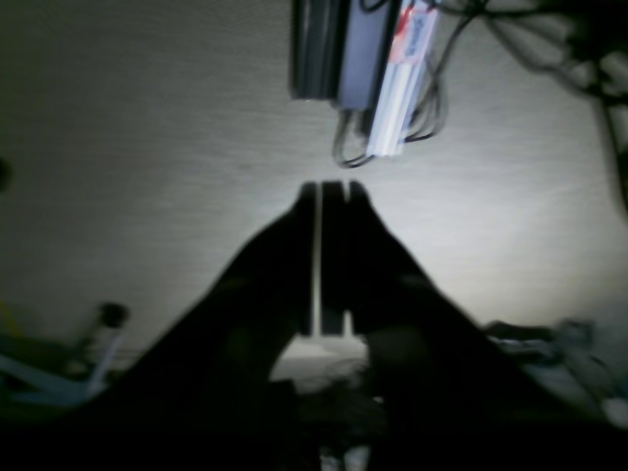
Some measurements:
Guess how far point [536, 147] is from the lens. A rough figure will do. Approximately 0.80 m
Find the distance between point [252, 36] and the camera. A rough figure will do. Approximately 0.58 m
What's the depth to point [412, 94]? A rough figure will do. Approximately 0.63 m
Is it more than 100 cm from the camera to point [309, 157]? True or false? False
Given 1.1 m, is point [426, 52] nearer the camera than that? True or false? True
